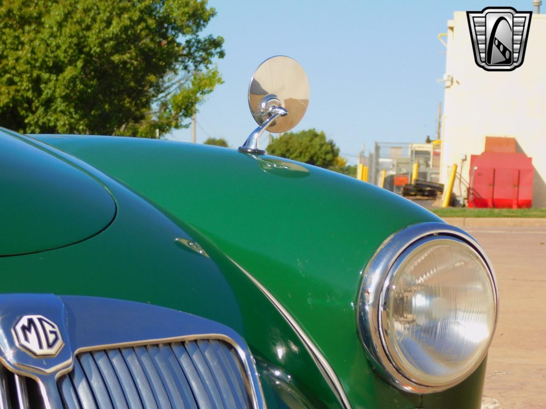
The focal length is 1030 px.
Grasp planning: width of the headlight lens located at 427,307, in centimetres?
16.3 centimetres.

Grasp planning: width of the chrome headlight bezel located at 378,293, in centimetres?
19.0 centimetres.

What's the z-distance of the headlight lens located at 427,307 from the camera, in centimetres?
120.6 centimetres.

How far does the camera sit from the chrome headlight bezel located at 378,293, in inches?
47.3 inches.

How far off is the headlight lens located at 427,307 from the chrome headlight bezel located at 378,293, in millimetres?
61 millimetres.

